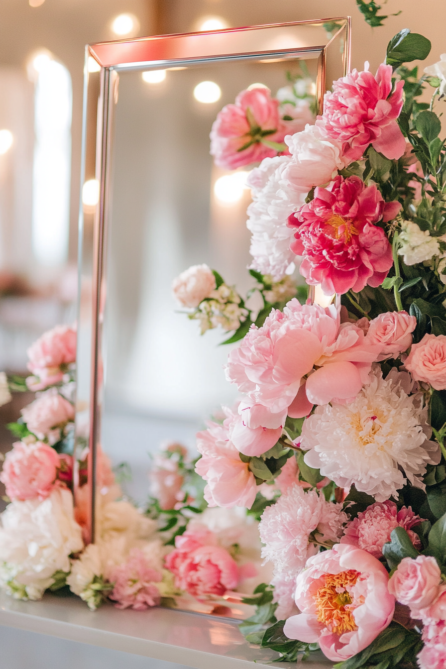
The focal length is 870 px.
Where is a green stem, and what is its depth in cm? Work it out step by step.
Position in the image: (396, 272)
Endpoints: (394, 233), (398, 310)
Apparent span = sqrt((398 - 394)**2 + (310 - 233)**2) = 77 px
Actual span ~ 7.7 cm
Depth = focal length * actual span / apparent span = 870 * 7.7 / 77 = 87.0 cm
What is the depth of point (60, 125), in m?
1.183
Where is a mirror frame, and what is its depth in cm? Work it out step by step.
Position in the image: (101, 169)
Endpoints: (89, 538), (214, 33)
Apparent span = sqrt((214 - 89)**2 + (538 - 33)**2) = 520 px
Actual span ~ 66.8 cm
Depth = focal length * actual span / apparent span = 870 * 66.8 / 520 = 111.8 cm
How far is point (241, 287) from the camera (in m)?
1.087
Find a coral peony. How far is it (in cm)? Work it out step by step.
Position in the image: (343, 236)
Endpoints: (338, 292), (351, 177)
Apparent span = sqrt((351 - 338)**2 + (292 - 177)**2) = 116 px
Actual span ~ 11.2 cm
Depth = focal length * actual span / apparent span = 870 * 11.2 / 116 = 84.0 cm
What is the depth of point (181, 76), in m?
1.098
